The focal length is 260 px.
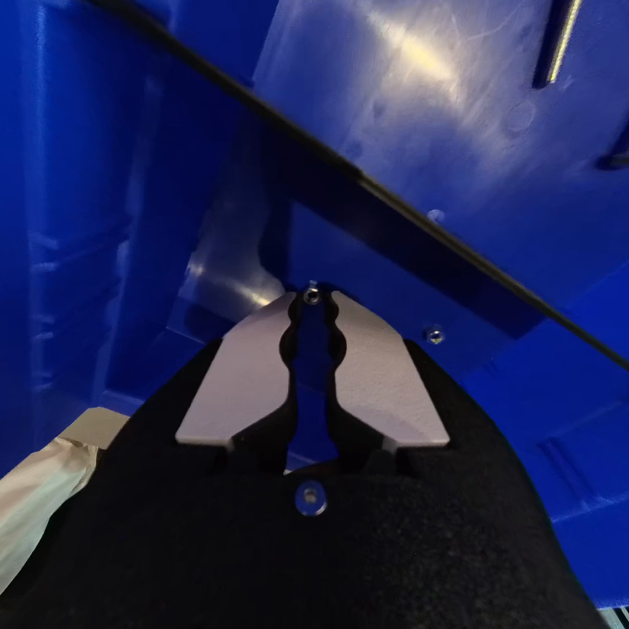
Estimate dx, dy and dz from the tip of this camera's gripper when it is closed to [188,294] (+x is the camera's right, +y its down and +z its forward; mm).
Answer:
(-71, -2, 8)

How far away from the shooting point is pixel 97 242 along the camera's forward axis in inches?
2.75

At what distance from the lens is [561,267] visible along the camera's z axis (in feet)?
0.429

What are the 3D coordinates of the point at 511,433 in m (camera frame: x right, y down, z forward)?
(0.105, 0.063, 0.140)

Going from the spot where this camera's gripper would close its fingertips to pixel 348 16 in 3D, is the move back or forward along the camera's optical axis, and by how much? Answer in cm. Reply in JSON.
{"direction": "back", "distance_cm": 5.5}

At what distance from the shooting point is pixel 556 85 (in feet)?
0.309

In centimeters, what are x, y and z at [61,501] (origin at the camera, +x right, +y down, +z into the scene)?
(-39.3, 29.0, 41.0)

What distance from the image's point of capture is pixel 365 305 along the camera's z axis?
0.150 m

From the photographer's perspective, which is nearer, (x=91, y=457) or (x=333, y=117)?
(x=333, y=117)

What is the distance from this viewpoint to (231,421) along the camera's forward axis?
6.7 cm

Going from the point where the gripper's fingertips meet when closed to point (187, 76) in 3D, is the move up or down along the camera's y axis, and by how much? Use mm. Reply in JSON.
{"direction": "up", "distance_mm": 51}

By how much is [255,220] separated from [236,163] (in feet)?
0.080

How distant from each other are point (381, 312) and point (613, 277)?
112mm

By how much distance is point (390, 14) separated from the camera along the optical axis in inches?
3.43

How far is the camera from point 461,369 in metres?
0.174

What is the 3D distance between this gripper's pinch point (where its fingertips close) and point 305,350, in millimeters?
43

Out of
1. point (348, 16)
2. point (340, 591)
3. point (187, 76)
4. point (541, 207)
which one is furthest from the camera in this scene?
point (541, 207)

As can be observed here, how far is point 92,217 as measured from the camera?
6.4cm

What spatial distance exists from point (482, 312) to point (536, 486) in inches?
3.36

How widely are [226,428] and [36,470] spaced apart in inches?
20.14

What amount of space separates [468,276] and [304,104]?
0.110 metres

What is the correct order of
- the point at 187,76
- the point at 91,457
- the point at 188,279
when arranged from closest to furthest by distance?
1. the point at 187,76
2. the point at 188,279
3. the point at 91,457

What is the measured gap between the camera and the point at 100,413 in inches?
8.61

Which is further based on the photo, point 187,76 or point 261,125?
point 261,125

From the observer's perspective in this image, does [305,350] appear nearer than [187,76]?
No

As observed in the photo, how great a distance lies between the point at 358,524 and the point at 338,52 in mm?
137

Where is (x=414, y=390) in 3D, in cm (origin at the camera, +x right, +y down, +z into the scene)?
(2.9, 2.2, 7.5)
